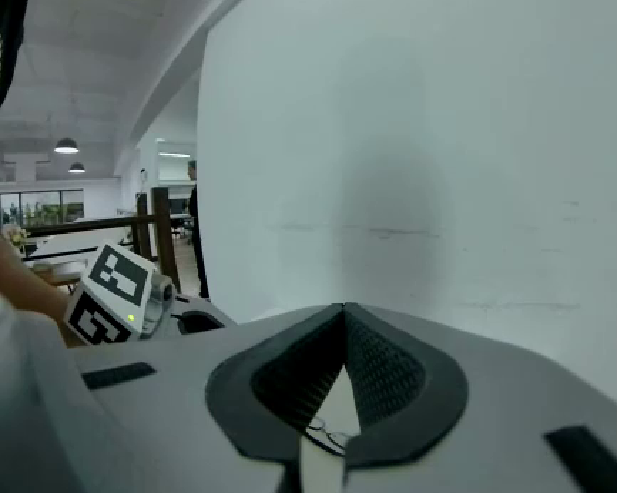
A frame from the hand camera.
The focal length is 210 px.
depth reading for the point at x=204, y=104 = 91.9 cm
the point at x=399, y=73 camera distance = 33.8 cm
the point at x=188, y=187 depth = 449.1 cm
depth to the point at x=348, y=54 = 39.9 cm
